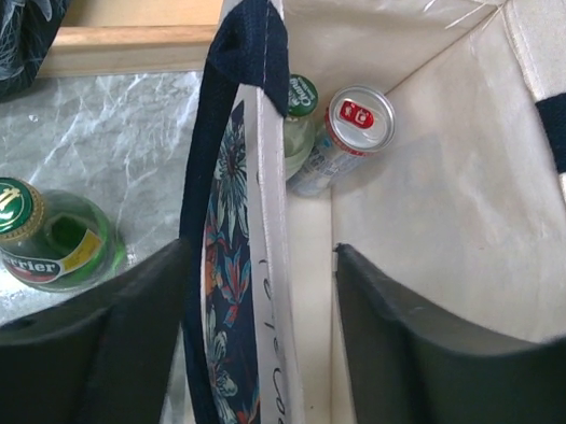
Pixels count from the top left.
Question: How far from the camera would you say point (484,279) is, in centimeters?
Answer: 25.0 centimeters

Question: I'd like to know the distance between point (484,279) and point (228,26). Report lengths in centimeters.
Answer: 20.1 centimeters

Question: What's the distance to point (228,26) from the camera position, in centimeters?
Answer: 15.4 centimeters

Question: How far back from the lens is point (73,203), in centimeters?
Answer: 25.1 centimeters

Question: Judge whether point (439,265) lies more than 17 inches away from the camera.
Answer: No

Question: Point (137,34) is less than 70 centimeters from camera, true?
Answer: Yes

